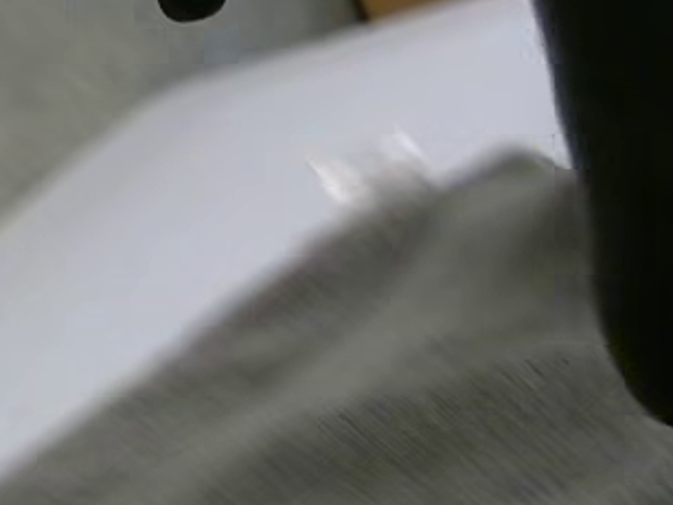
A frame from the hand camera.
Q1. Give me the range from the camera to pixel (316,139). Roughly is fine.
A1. 61 centimeters

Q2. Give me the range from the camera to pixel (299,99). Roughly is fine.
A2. 72 centimeters

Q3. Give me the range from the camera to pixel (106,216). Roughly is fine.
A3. 64 centimeters

